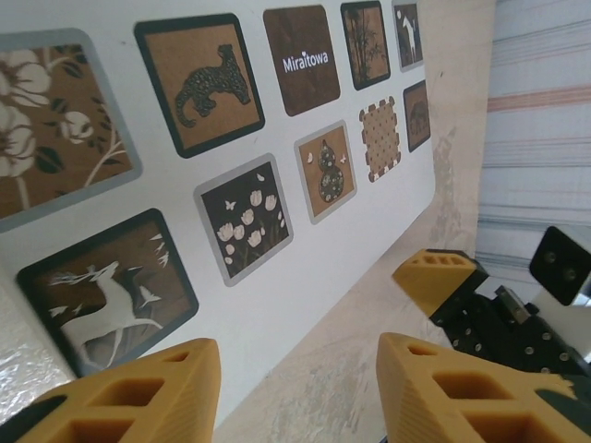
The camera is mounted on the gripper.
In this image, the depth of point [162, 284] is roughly 4.3 inches.
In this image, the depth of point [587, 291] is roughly 8.5 inches.
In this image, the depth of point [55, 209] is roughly 3.4 inches.
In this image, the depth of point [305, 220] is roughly 6.2 inches.
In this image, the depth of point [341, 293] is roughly 7.3 inches.
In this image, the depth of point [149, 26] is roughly 3.9 inches.
